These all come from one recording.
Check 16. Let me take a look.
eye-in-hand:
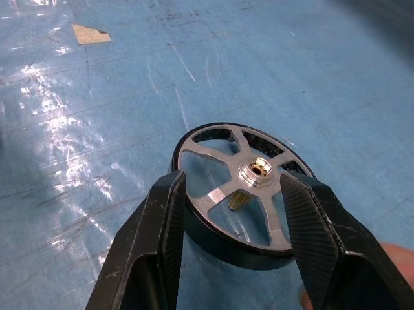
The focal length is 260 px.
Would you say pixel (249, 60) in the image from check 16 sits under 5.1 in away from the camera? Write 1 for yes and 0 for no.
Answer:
0
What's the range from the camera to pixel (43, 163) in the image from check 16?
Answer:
5.7 in.
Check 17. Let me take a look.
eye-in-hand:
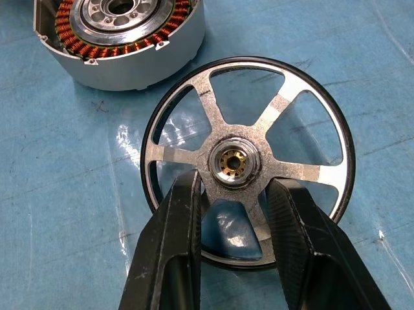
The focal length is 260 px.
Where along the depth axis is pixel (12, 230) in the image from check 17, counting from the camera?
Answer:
5.0 in.
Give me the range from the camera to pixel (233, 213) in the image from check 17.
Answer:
4.6 in.
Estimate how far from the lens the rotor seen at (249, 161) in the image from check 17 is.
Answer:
3.7 in.
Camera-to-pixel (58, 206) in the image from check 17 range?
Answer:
5.1 in.
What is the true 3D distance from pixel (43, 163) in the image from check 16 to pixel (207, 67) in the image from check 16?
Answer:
5.5 in.
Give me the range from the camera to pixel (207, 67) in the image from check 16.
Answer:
8.3 in.
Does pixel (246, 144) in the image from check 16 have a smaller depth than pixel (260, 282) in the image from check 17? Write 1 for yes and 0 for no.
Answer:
0
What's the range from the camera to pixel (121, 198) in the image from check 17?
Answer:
5.1 in.
